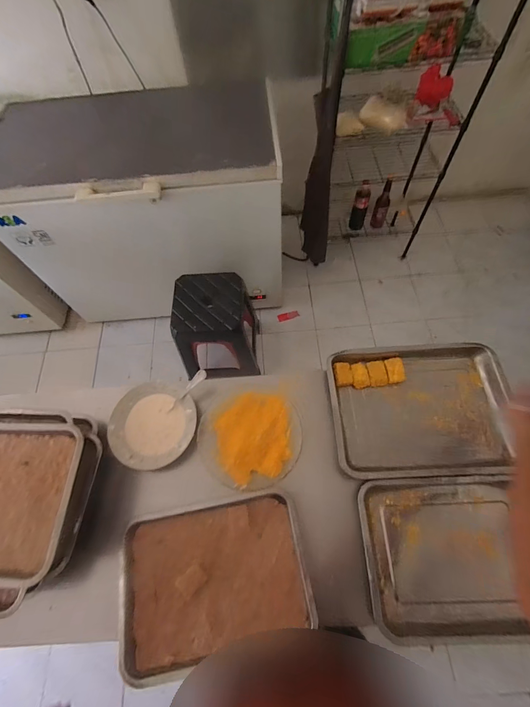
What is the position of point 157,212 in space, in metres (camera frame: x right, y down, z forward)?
(-0.493, -0.649, 1.440)

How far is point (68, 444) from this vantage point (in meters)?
0.605

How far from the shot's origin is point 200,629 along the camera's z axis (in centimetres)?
56.5

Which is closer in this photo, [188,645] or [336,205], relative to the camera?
[188,645]

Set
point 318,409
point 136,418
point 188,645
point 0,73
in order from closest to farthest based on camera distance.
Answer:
point 188,645, point 136,418, point 318,409, point 0,73

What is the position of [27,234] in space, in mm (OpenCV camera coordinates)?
(-944, -474, 1248)

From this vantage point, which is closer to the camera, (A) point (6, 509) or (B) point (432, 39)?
(A) point (6, 509)

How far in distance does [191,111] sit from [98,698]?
2497 mm

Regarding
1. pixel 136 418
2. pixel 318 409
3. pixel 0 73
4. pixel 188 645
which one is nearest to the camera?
pixel 188 645

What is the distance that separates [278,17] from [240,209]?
70.8 centimetres

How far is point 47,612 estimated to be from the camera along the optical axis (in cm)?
65.1

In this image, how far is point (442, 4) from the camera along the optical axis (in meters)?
0.924

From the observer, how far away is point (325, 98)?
3.675 feet

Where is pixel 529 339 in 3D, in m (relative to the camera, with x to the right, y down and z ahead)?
(1.387, -0.072, 1.643)

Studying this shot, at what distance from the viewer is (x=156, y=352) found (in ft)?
5.713

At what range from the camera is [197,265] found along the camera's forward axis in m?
1.613

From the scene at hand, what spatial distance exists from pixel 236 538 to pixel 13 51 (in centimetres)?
206.3

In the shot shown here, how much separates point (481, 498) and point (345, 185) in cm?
142.8

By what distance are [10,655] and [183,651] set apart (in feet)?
4.143

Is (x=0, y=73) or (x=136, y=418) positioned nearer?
(x=136, y=418)

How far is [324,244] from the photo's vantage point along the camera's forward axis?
5.377ft

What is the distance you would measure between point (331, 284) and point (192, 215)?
0.873 m

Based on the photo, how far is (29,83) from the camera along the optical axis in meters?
1.420
